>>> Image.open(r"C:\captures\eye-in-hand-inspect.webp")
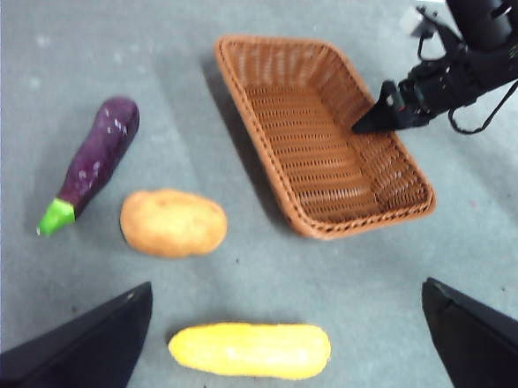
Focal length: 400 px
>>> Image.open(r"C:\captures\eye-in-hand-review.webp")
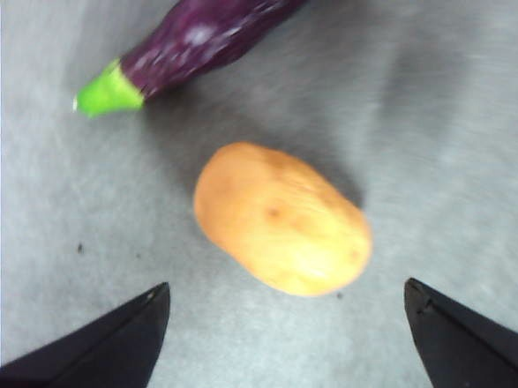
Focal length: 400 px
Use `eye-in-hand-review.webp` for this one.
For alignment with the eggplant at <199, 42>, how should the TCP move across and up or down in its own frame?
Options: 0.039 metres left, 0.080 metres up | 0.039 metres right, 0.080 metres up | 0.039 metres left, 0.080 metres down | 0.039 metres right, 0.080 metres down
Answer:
0.039 metres left, 0.080 metres up
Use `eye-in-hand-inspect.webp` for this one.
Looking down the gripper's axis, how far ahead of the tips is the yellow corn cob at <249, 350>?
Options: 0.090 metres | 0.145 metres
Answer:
0.145 metres
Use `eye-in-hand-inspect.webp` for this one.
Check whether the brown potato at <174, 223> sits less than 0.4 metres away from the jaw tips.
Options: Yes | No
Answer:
Yes
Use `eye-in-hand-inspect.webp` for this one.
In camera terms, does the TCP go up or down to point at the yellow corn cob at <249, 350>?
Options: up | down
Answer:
down
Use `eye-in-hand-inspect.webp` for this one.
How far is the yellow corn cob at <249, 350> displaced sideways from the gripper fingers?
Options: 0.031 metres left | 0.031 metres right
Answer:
0.031 metres left
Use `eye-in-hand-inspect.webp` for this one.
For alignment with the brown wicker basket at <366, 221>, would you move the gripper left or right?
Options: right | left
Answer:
right
